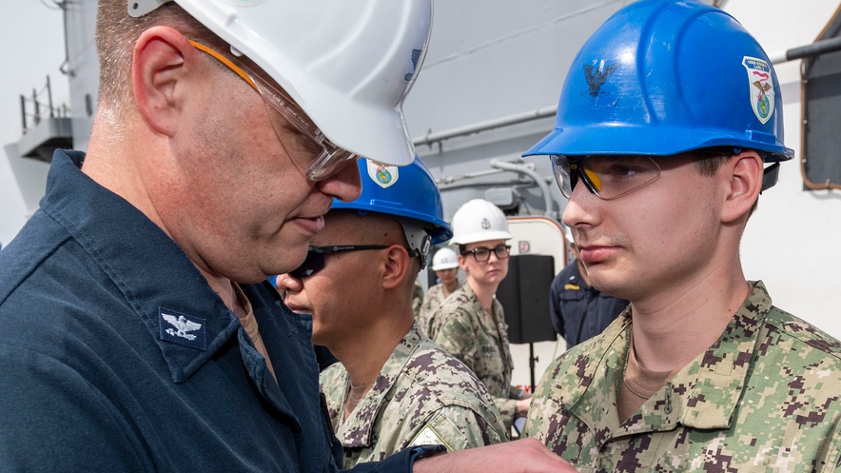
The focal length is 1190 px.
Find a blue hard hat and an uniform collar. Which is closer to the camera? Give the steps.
Blue hard hat: pixel (669, 86), depth ≈ 129.5 cm
Uniform collar: pixel (141, 266), depth ≈ 105.2 cm
Comparison: 105.2 < 129.5
Closer: uniform collar
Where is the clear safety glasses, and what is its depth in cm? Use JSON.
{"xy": [291, 126], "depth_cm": 106.1}
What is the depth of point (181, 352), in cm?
105.2
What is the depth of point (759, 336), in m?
1.32
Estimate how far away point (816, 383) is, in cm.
124.7
